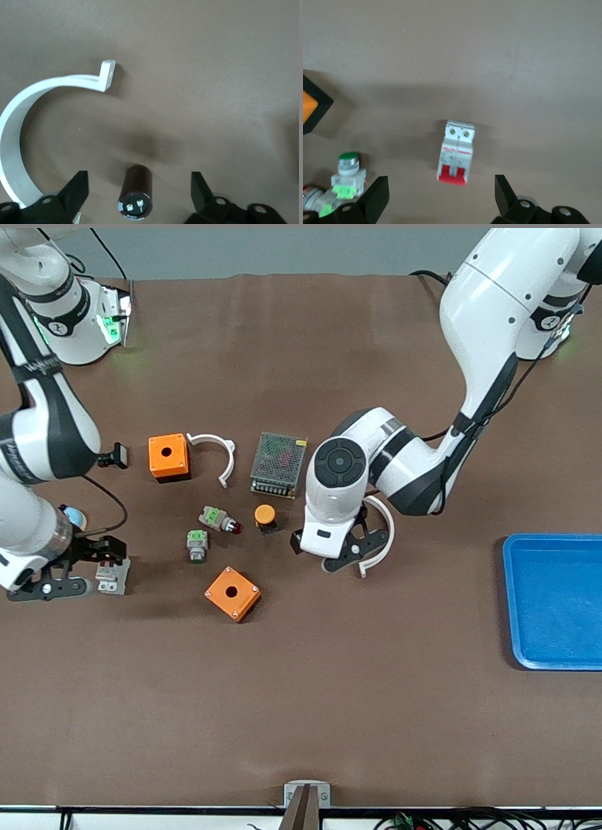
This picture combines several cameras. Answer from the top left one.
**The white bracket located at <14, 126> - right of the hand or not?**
No

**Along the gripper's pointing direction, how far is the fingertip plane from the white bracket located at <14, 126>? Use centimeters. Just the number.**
1.1

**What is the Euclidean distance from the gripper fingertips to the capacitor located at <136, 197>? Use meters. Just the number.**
0.018

